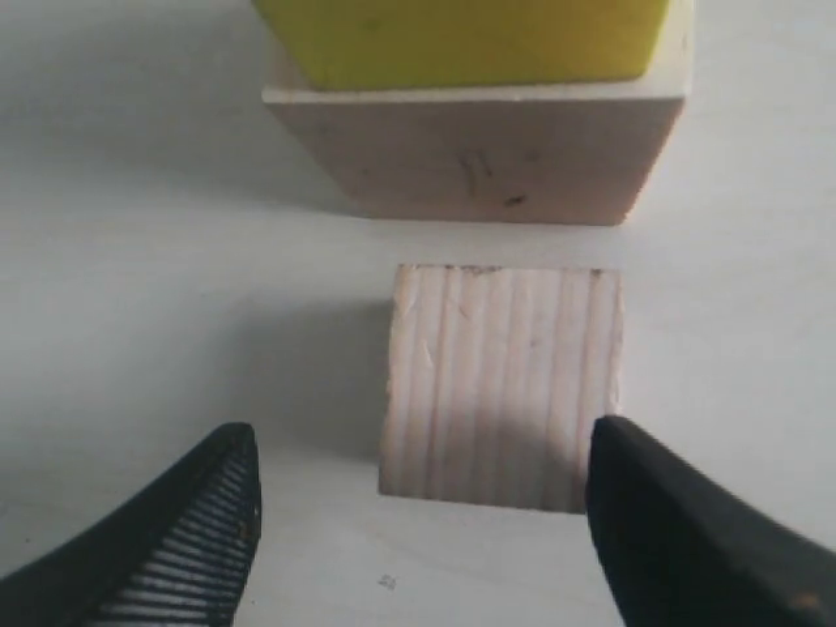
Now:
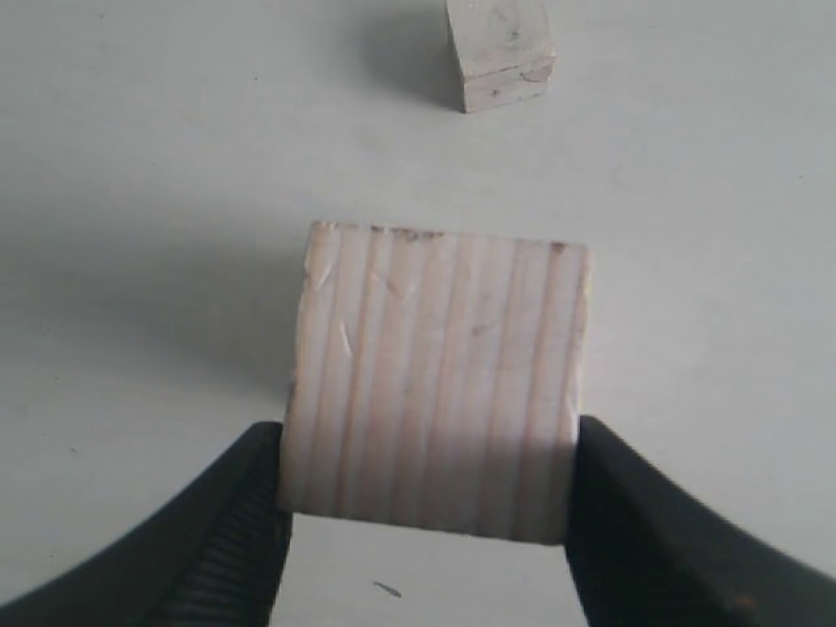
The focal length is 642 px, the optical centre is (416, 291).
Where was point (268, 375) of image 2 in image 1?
[215, 179]
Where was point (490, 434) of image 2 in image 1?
moved
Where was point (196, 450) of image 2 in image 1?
[122, 296]
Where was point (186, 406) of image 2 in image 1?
[105, 239]
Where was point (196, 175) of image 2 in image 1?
out of view
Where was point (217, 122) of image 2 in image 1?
out of view
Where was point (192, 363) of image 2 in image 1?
[111, 179]
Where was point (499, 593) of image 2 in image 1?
on the gripper
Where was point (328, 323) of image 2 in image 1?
moved
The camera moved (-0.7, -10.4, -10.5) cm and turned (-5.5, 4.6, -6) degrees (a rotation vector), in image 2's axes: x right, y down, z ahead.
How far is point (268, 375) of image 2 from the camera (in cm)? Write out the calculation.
In image 1: (215, 179)
Lens distortion: small
Corrected for the turn = (215, 179) rotated by (5.5, -4.6, 6) degrees = (168, 86)
Shift in y = 86 - 375 = -289 px
Pixels from centre = 86 - 291 = -205 px
Depth = (focal length × move down - pixels from centre × move ahead) / shift = (642 × (-10.4) - (-205) × (-10.5)) / (-289) = (-6676.8 - 2152.5) / (-289) = -8829.3 / (-289) = 30.6 cm
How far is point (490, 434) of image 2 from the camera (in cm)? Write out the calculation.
In image 1: it moved, so can't triangulate
Estimated depth ≈ 10.1 cm
